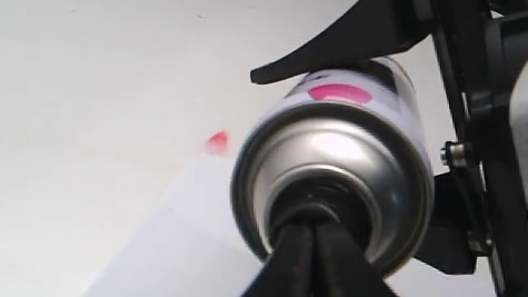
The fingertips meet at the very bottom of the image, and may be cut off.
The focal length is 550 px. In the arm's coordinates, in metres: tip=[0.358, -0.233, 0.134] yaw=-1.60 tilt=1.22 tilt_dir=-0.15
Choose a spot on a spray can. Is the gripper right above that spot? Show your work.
Spray can: at (334, 175)
Where the gripper would land: below the picture
Offset right in the picture ≈ 0.002 m
Offset up in the picture ≈ 0.028 m
Picture right, in the arm's axes = (cos(yaw), sin(yaw)) = (cos(-1.60), sin(-1.60)) = (-0.029, -1.000)
Picture up, in the arm's axes = (-sin(yaw), cos(yaw)) = (1.000, -0.029)
Move = offset right × picture right + offset up × picture up = 0.002 × (-0.029, -1.000) + 0.028 × (1.000, -0.029) = (0.028, -0.003) m
Target = tip + move = (0.358, -0.233) + (0.028, -0.003) = (0.386, -0.236) m
Distance to move = √(0.028² + (-0.003)²) = 0.028 m
Lined up (within 0.02 m)? 0.028 ≥ 0.02, so no
